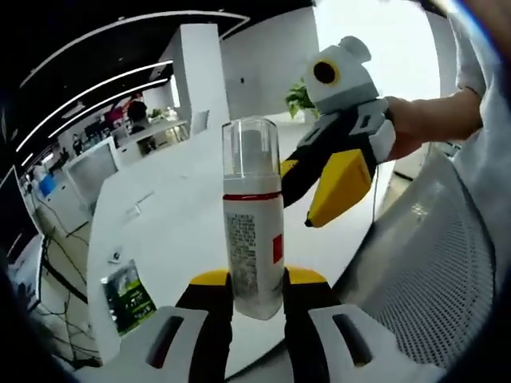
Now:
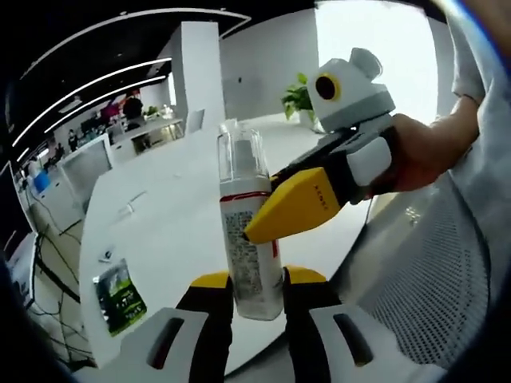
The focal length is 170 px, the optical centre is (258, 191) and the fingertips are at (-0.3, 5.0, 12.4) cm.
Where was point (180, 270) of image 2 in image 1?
[186, 269]
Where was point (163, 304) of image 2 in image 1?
[165, 303]
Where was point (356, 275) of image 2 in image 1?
[363, 275]
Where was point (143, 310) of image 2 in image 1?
[152, 310]
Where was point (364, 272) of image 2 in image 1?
[371, 271]
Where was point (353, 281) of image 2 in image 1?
[360, 281]
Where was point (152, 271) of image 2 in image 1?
[161, 271]
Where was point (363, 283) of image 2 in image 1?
[370, 283]
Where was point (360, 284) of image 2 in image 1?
[367, 284]
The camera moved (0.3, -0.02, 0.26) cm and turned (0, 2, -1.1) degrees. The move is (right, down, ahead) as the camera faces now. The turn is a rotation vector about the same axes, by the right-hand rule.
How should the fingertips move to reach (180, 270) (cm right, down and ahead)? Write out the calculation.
Same point in image 1: (186, 269)
Lens distortion: too large to triangulate
Estimated depth ≈ 26.7 cm
Right of the camera ≈ -14.6 cm
Down from the camera ≈ 14.6 cm
From the fingertips = (right, down, depth) - fingertips = (-14.6, 14.6, 26.7) - (-0.3, 5.0, 12.4) = (-14.3, 9.6, 14.3) cm
Is that point where the fingertips would close? no
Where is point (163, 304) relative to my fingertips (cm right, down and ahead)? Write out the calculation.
Same point in image 1: (165, 303)
Lens distortion: too large to triangulate
Estimated depth ≈ 20.4 cm
Right of the camera ≈ -16.0 cm
Down from the camera ≈ 19.0 cm
From the fingertips = (right, down, depth) - fingertips = (-16.0, 19.0, 20.4) - (-0.3, 5.0, 12.4) = (-15.7, 14.0, 8.0) cm
Is that point where the fingertips would close? no
